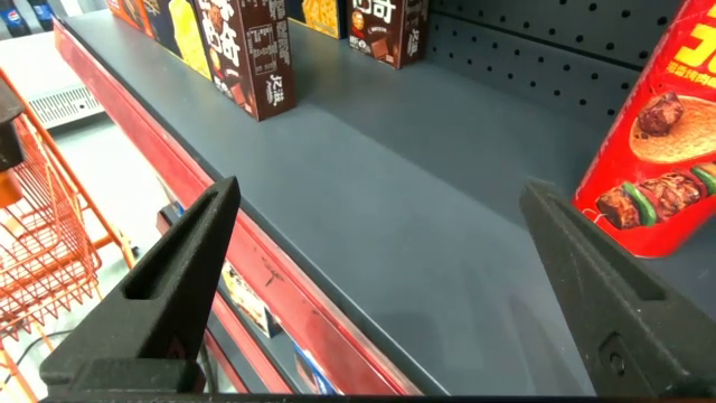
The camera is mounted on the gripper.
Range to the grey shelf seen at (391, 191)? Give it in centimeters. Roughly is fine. 29
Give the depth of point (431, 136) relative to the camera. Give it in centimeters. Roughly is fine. 34
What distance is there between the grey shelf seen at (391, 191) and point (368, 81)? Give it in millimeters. 187
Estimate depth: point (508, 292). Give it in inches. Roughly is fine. 9
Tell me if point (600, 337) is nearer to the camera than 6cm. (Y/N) N
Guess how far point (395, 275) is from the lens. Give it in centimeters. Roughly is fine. 23
